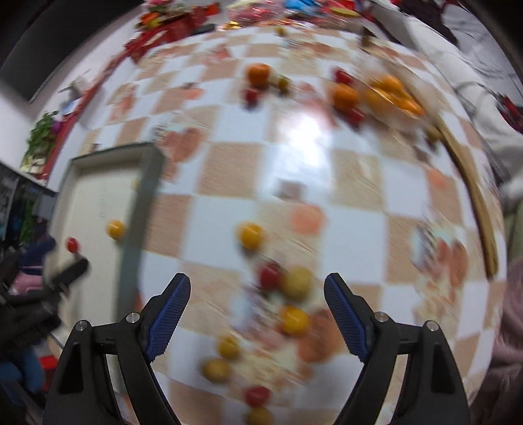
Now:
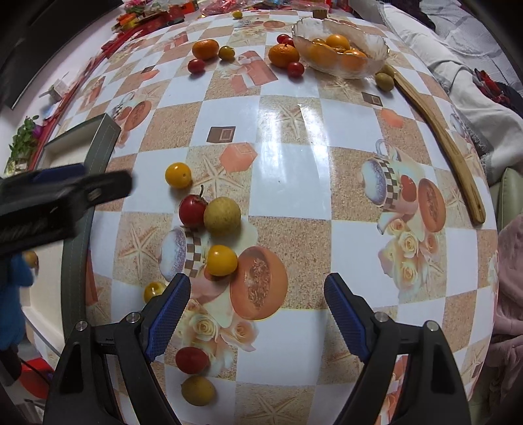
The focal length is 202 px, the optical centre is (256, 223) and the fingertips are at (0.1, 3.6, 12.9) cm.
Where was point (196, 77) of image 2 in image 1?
[251, 108]
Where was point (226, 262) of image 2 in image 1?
[300, 323]
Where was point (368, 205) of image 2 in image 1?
[410, 268]
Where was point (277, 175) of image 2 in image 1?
[342, 240]
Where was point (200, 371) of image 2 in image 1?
[261, 403]
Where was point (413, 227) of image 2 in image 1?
[441, 285]
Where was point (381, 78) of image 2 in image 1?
[429, 131]
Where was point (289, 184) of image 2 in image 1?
[352, 250]
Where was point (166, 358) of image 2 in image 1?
[228, 393]
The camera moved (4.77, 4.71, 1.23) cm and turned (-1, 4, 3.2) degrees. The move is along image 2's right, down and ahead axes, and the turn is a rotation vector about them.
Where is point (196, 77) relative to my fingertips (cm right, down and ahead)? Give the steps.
Match in image 1: (251, 108)
Lens distortion: too large to triangulate
Estimated depth ≈ 20.3 cm
Right of the camera ≈ -7.8 cm
Down from the camera ≈ -19.0 cm
From the fingertips = (right, down, depth) − fingertips = (-7.8, -19.0, 20.3) − (0.1, 3.6, 12.9) = (-7.9, -22.6, 7.4) cm
Would closing now pinch that exact spot? no
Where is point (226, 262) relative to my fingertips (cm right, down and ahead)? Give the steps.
Match in image 1: (300, 323)
Lens distortion: too large to triangulate
Estimated depth ≈ 13.0 cm
Right of the camera = (x − centre x) × depth ÷ focal length = (226 − 256) × 13.0 ÷ 202 = -1.9 cm
Down from the camera = (y − centre y) × depth ÷ focal length = (262 − 223) × 13.0 ÷ 202 = 2.5 cm
From the fingertips = (right, down, depth) − fingertips = (-1.9, 2.5, 13.0) − (0.1, 3.6, 12.9) = (-2.0, -1.1, 0.1) cm
Would closing now pinch that exact spot? maybe
